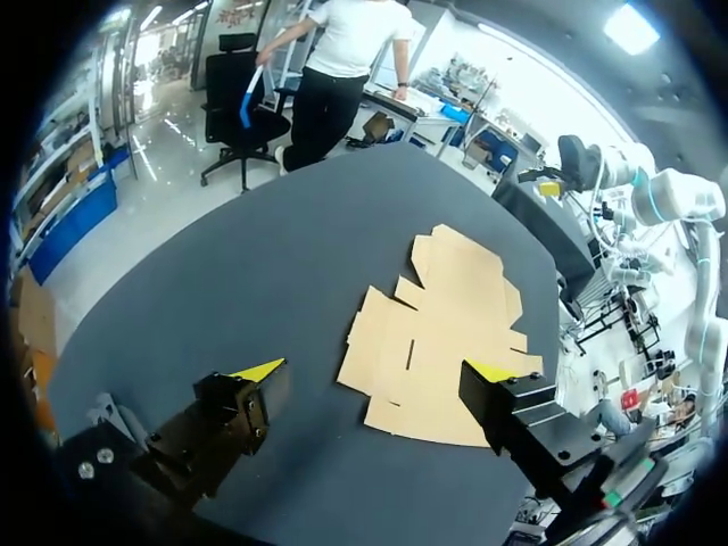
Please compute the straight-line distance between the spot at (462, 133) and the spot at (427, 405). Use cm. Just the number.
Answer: 421.0
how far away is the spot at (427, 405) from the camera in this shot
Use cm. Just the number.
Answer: 27.0
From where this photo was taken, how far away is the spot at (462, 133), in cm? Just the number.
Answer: 325.4
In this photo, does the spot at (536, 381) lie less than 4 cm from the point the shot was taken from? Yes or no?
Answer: No.
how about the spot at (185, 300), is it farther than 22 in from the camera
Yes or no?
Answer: No.
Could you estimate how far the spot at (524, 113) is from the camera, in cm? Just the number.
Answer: 275.7
